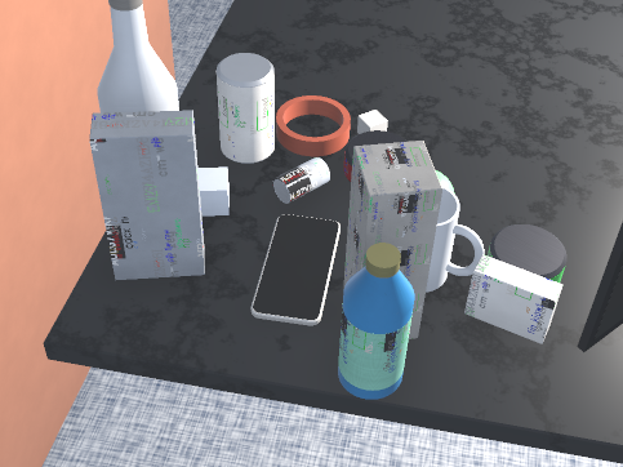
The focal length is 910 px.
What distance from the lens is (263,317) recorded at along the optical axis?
94.2cm

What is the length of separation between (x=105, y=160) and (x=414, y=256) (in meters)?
0.30

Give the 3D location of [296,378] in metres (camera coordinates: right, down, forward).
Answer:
(-0.015, 0.141, 0.894)

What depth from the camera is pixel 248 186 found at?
108.6 centimetres

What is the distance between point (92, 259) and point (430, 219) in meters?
0.39

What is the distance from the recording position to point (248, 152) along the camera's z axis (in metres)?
1.10

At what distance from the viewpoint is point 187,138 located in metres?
0.85

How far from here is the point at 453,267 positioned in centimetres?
96.2

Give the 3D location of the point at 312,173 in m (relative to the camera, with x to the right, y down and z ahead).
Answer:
(0.002, -0.070, 1.060)

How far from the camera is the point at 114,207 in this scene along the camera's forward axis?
2.962ft

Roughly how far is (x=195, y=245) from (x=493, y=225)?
1.137ft

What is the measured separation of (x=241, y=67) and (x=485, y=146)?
0.33 metres

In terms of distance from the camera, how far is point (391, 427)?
5.558 ft

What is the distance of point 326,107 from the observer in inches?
46.16

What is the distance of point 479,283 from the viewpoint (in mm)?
913

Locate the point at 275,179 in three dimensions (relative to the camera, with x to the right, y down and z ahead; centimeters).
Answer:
(-4.2, -6.2, 105.7)
